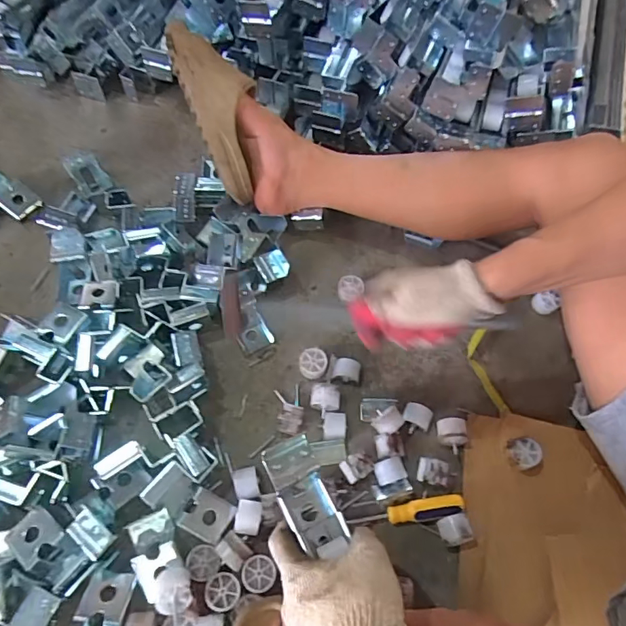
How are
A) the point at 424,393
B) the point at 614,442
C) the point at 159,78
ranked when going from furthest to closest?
the point at 159,78, the point at 424,393, the point at 614,442

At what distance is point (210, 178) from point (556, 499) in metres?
0.634

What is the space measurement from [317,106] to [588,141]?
0.384 metres

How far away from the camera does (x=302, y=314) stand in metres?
0.657

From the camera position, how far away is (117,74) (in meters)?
0.830

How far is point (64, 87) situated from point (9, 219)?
1.037 ft

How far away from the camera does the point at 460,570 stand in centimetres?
51.0

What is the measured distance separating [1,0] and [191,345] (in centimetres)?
71.6

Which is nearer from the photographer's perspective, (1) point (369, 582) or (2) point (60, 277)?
(1) point (369, 582)

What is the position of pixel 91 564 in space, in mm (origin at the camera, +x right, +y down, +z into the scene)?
(-227, 257, 476)

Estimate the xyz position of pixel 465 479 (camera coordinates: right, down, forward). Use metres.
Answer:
(0.182, 0.200, 0.553)

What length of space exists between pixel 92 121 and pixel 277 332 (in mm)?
510

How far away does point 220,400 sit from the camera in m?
0.587

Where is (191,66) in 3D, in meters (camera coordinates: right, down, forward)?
(-0.159, -0.320, 0.616)

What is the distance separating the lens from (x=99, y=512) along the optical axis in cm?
51.1

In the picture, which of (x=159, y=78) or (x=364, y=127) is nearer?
(x=364, y=127)

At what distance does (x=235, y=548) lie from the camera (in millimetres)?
483

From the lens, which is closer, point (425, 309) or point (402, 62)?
point (425, 309)

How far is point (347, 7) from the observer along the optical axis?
0.686 meters

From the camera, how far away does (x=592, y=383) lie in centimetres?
53.0

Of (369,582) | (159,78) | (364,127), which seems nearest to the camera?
(369,582)

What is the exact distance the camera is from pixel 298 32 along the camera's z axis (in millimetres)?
734

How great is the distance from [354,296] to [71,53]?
0.687 meters
